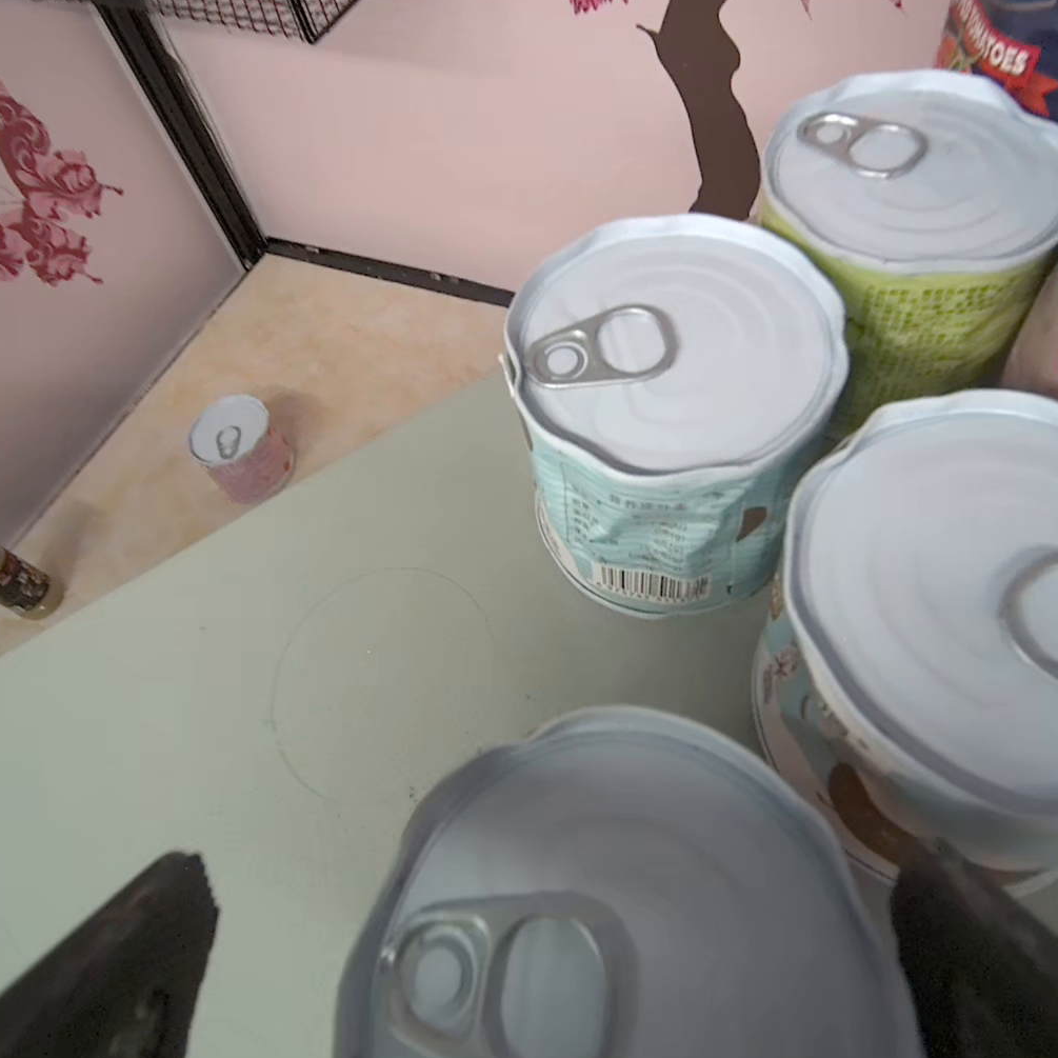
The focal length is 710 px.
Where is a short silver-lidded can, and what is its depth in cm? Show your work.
Location: (623, 966)
Edges: (366, 923), (870, 923)
Size in pixels = 870 − 366 = 504 px
Real size ≈ 6.9 cm
Distance = focal length × real size / size in pixels = 710 × 6.9 / 504 = 9.7 cm
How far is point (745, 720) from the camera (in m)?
0.170
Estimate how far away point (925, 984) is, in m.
0.088
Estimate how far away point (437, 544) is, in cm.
20.7
